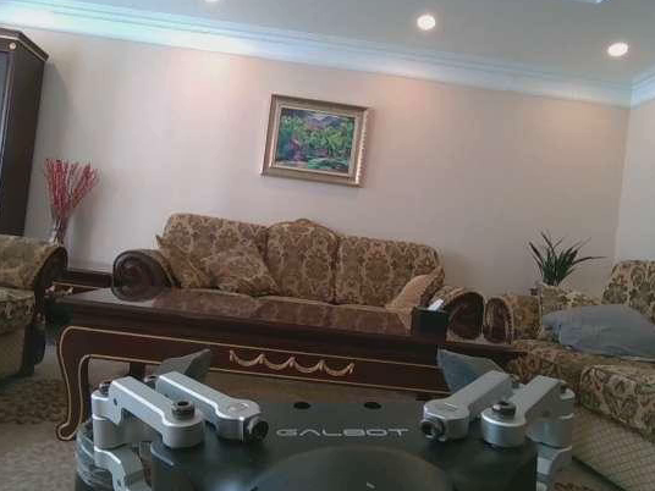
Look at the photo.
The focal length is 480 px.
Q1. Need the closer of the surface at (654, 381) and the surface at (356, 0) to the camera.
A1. surface at (654, 381)

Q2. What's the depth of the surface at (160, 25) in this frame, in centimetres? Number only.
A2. 372

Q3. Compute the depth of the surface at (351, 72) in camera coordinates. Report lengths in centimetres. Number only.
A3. 388

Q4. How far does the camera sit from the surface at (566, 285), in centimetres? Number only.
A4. 394

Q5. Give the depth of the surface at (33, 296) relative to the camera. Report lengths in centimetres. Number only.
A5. 210

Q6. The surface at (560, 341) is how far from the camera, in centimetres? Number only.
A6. 229

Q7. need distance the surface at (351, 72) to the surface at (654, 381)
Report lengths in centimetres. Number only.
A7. 302

